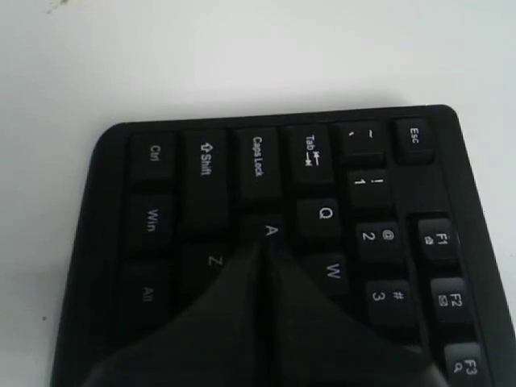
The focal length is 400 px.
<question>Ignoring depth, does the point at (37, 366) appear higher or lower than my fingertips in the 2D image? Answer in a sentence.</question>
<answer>In the 2D image, the point at (37, 366) appears lower than the fingertips.</answer>
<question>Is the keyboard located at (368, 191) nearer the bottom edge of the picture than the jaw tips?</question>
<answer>No.</answer>
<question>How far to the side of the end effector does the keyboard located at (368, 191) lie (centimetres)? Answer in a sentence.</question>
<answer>To line the gripper up with the keyboard located at (368, 191), it needs to move 3.7 centimetres to the right.</answer>
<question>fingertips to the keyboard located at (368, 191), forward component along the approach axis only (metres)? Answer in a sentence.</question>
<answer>The keyboard located at (368, 191) lies ahead of the gripper tips, along the gripper axis, by 0.027 metres.</answer>
